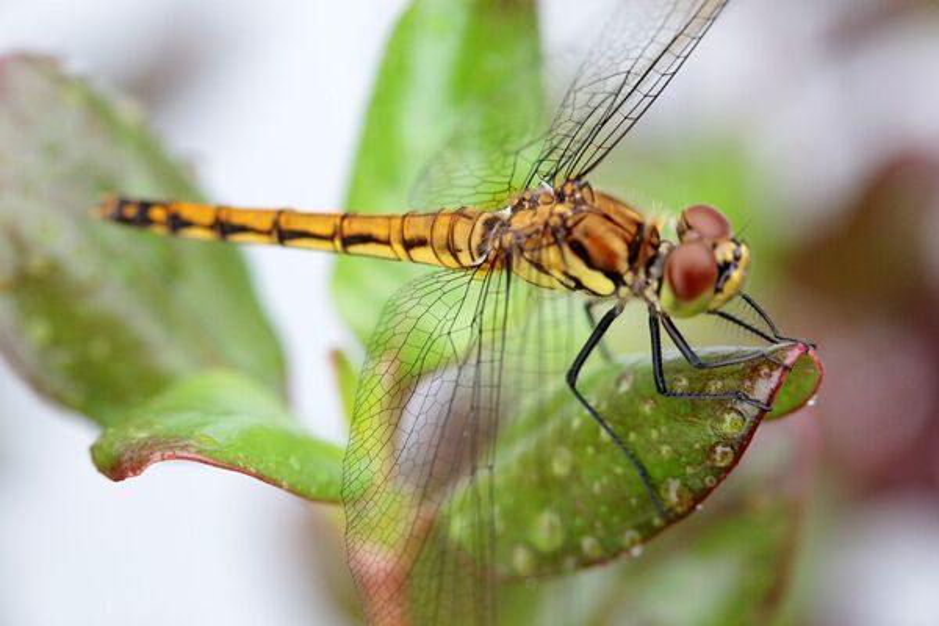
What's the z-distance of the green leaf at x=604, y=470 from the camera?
10.4 cm
